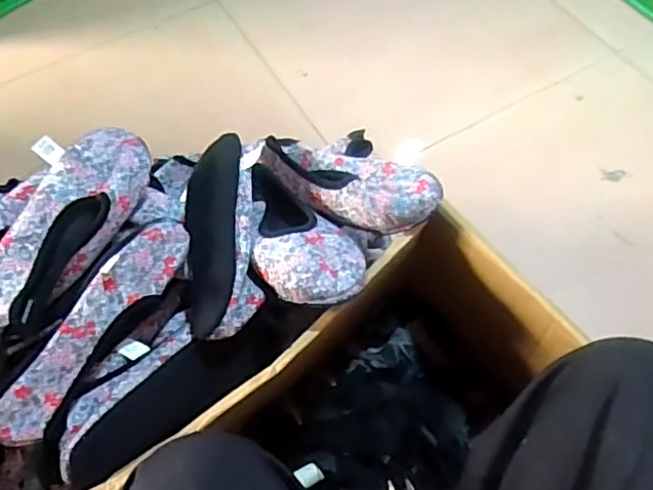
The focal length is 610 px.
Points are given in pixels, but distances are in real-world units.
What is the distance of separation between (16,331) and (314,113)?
2.335 feet

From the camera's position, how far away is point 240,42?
1.270m

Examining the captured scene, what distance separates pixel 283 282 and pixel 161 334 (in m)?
0.179

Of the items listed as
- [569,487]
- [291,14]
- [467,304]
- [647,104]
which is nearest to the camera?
[569,487]

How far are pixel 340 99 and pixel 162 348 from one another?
69.1 centimetres

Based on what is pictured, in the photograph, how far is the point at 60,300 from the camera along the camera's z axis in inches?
24.71

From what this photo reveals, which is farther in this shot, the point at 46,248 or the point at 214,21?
the point at 214,21

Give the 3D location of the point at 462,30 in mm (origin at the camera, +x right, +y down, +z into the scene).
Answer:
(267, -421, 1181)

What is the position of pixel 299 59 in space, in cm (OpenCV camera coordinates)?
(-5.3, -37.0, 122.0)

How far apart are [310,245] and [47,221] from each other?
269 millimetres

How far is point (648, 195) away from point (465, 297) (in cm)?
45.6

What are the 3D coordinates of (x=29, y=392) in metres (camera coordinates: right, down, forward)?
(-0.277, 0.137, 0.577)

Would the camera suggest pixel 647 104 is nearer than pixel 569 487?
No

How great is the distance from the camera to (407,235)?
651 millimetres

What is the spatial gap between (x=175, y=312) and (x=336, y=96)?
0.615 metres

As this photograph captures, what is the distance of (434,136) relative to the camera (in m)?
1.133

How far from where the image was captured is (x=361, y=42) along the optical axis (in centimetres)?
121.2

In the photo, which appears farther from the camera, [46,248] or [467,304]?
[467,304]

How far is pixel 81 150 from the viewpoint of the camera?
66.1 centimetres

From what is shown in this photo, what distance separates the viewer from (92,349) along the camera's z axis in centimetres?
59.6

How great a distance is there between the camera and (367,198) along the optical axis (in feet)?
2.122

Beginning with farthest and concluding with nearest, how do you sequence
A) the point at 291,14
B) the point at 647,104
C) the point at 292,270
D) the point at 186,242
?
the point at 291,14 > the point at 647,104 > the point at 186,242 > the point at 292,270

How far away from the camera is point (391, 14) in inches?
48.55
